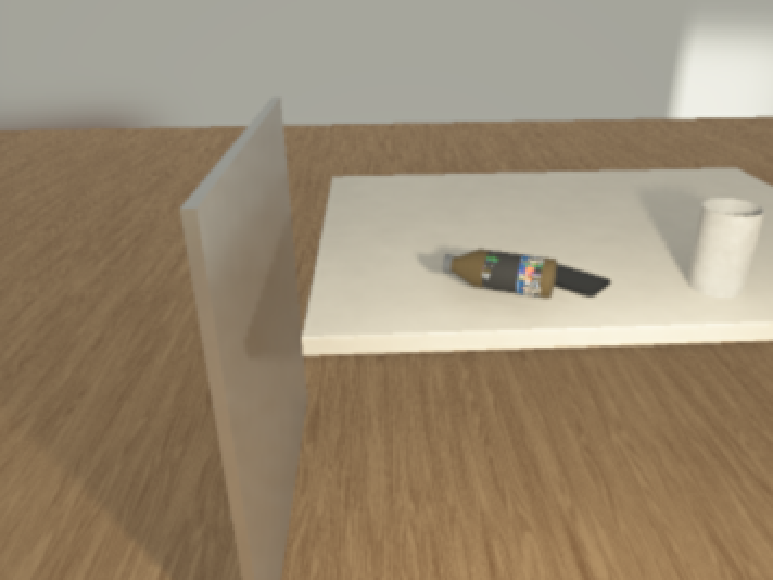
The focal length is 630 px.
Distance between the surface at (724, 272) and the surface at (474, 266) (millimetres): 369
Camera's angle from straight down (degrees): 64
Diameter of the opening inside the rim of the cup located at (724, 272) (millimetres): 81
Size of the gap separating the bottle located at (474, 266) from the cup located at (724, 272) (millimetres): 212
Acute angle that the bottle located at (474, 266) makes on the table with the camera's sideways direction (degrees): 22
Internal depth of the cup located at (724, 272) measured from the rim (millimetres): 127
